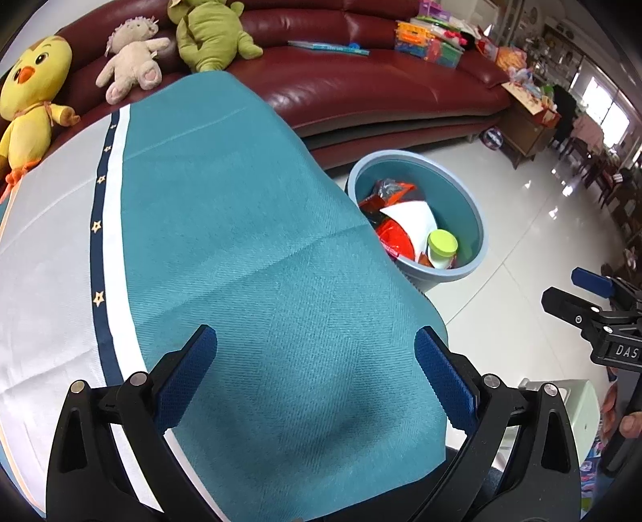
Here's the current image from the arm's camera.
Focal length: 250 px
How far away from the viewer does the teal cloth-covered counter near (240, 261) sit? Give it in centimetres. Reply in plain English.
The range from the camera to the teal cloth-covered counter near (240, 261) is 18.6 cm.
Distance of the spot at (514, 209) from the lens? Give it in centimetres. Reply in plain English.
The spot at (514, 209) has a depth from the camera of 103.5 cm.
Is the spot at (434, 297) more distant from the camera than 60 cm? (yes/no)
yes
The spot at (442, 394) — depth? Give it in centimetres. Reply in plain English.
The spot at (442, 394) has a depth from the camera of 7.7 cm.
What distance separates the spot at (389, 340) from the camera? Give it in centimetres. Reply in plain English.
Looking through the camera, the spot at (389, 340) is about 16.9 cm away.
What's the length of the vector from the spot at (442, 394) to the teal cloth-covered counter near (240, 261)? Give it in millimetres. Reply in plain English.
The teal cloth-covered counter near (240, 261) lies at a distance from the spot at (442, 394) of about 161 mm.
